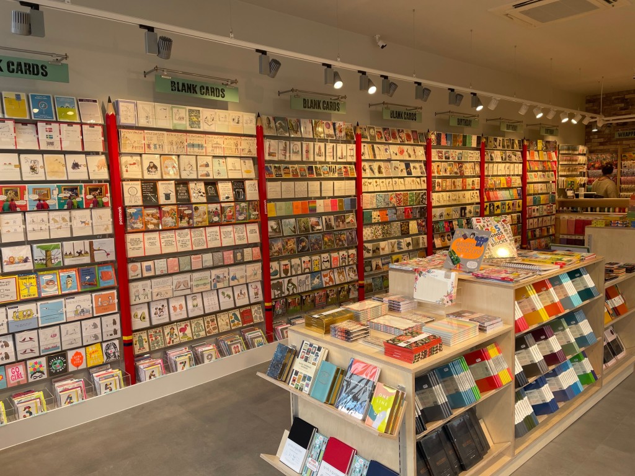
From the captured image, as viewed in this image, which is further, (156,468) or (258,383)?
(258,383)

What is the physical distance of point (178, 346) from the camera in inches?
192

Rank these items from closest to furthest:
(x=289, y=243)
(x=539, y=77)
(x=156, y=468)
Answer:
1. (x=156, y=468)
2. (x=289, y=243)
3. (x=539, y=77)

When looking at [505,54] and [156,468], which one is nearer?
[156,468]

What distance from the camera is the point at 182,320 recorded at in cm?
484

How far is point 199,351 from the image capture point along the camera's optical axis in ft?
15.8

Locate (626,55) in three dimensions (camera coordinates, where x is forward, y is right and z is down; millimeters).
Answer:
(7656, 5018, -2971)

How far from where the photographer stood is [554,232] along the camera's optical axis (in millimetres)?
9922

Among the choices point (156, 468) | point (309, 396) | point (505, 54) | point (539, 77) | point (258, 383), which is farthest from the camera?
point (539, 77)

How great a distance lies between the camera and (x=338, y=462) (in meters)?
2.66

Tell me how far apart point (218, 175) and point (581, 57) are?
21.3 feet

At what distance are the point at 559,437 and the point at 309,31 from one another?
16.1 ft

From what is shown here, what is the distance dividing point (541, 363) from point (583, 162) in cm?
909

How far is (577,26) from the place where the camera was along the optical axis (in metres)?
6.14

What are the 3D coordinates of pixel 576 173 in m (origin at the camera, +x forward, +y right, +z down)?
(10.71, 5.89, -1.47)

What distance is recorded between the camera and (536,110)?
24.9 feet

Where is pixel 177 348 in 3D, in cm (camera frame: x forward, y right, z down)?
(480, -143, 113)

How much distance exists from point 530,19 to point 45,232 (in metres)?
5.76

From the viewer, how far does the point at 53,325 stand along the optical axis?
402 cm

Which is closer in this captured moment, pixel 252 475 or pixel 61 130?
pixel 252 475

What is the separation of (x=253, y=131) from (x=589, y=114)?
6.73 meters

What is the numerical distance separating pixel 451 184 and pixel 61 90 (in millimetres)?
5679

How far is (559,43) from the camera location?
270 inches
